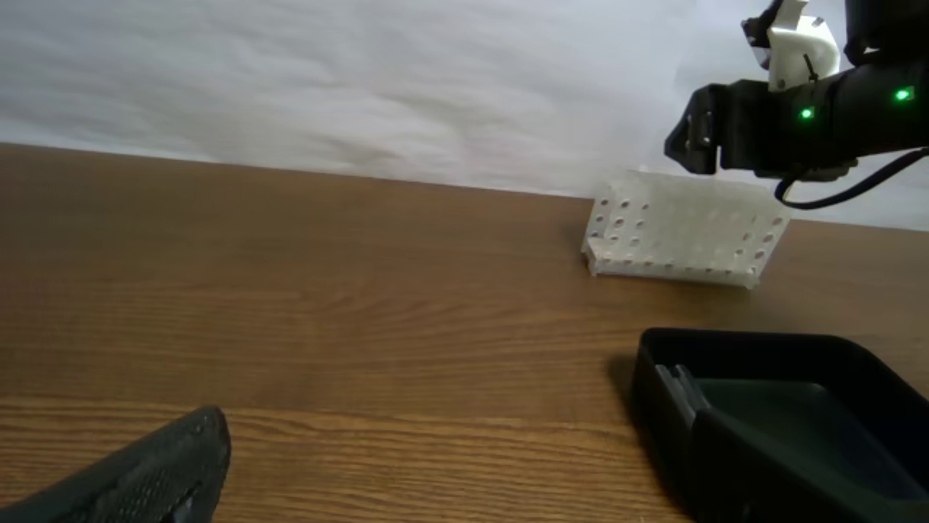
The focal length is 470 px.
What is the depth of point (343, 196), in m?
0.556
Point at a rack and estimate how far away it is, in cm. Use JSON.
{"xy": [684, 234], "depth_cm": 46.6}
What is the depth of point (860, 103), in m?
0.278
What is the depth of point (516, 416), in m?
0.310
